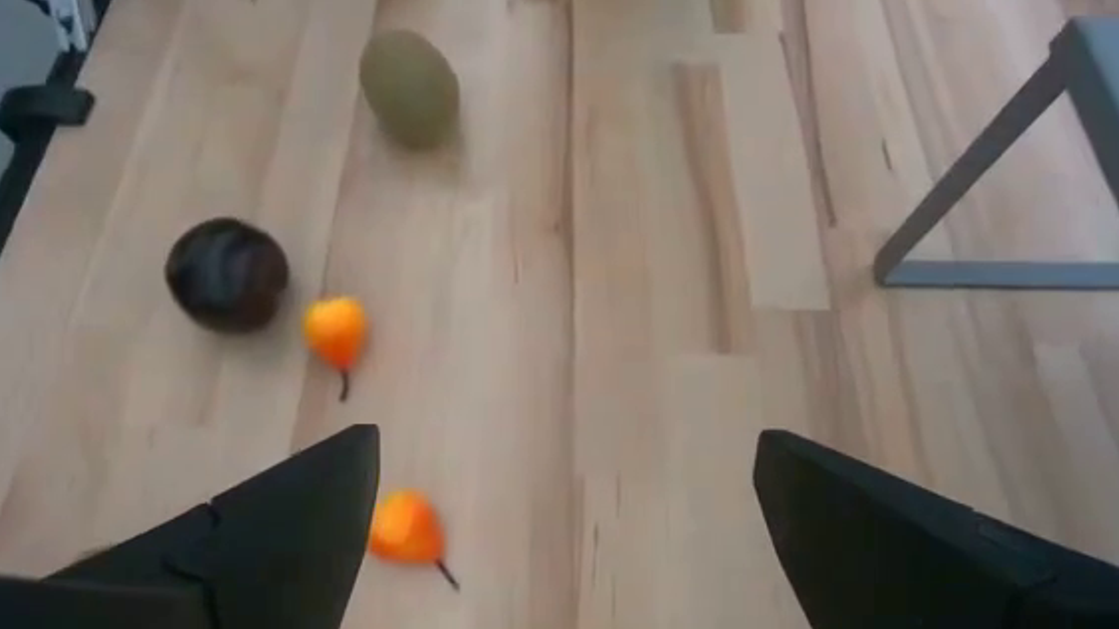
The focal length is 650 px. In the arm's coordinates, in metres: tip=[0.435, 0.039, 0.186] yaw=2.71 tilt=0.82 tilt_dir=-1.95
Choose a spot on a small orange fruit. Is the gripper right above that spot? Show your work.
Small orange fruit: at (335, 323)
Going straight down, the gripper lands at: (568, 582)
Error right in the image: about -0.110 m
Error up in the image: about 0.117 m
Image right, in the arm's axes = (cos(yaw), sin(yaw)) = (cos(2.71), sin(2.71)) = (-0.908, 0.418)
Image up, in the arm's axes = (-sin(yaw), cos(yaw)) = (-0.418, -0.908)
Move = error right * image right + error up * image up = -0.110 * (-0.908, 0.418) + 0.117 * (-0.418, -0.908) = (0.051, -0.152) m
New position = tip + move = (0.435, 0.039) + (0.051, -0.152) = (0.486, -0.113) m
Length of the move = sqrt(0.051^2 + (-0.152)^2) = 0.160 m
Lined up (within 0.02 m)? 0.160 >= 0.02, so no
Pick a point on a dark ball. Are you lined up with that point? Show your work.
Dark ball: at (225, 263)
Going straight down, the gripper lands at: (568, 582)
Error right in the image: about -0.161 m
Error up in the image: about 0.139 m
Image right, in the arm's axes = (cos(yaw), sin(yaw)) = (cos(2.71), sin(2.71)) = (-0.908, 0.418)
Image up, in the arm's axes = (-sin(yaw), cos(yaw)) = (-0.418, -0.908)
Move = error right * image right + error up * image up = -0.161 * (-0.908, 0.418) + 0.139 * (-0.418, -0.908) = (0.088, -0.194) m
New position = tip + move = (0.435, 0.039) + (0.088, -0.194) = (0.523, -0.155) m
Length of the move = sqrt(0.088^2 + (-0.194)^2) = 0.213 m
Lined up (within 0.02 m)? 0.213 >= 0.02, so no
